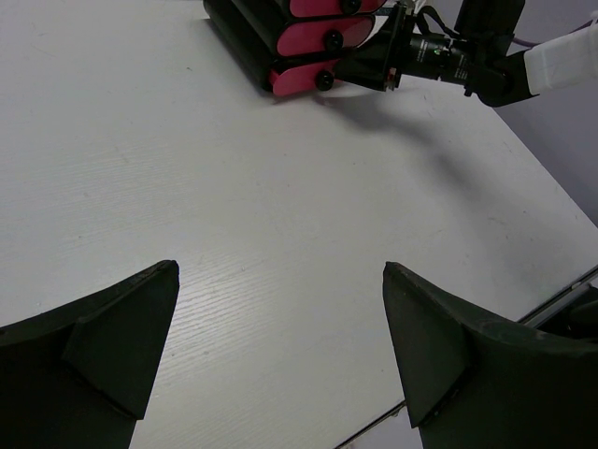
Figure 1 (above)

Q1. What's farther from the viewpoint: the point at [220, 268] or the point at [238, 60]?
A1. The point at [238, 60]

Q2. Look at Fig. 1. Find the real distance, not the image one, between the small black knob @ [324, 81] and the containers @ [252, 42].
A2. 12.4 cm

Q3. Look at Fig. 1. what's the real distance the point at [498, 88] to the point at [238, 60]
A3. 38.1 cm

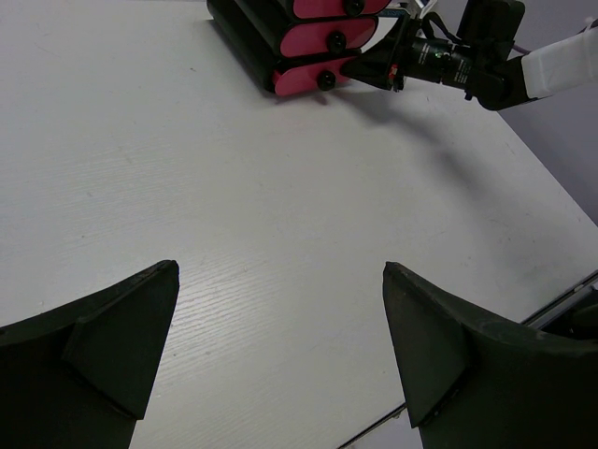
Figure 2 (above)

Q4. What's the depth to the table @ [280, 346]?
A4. 38.4 cm

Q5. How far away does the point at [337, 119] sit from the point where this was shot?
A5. 59.0 cm

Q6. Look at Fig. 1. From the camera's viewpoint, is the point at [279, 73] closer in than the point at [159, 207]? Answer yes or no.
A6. No

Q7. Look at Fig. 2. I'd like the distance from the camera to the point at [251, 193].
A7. 46.9 cm

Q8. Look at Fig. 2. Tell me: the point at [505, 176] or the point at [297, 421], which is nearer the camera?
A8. The point at [297, 421]

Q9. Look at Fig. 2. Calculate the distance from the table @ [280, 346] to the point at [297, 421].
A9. 7.2 cm

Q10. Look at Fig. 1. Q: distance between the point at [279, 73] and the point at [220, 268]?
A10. 30.2 cm

